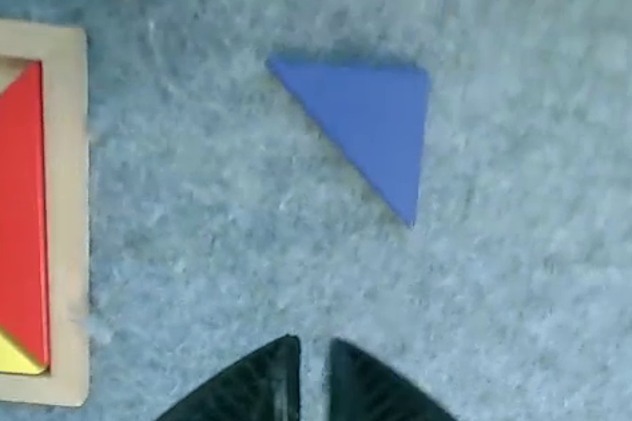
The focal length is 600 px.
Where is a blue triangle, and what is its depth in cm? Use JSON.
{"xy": [370, 108], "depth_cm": 18.1}
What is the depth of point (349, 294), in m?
0.206
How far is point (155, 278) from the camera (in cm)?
20.3
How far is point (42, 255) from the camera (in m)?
0.188
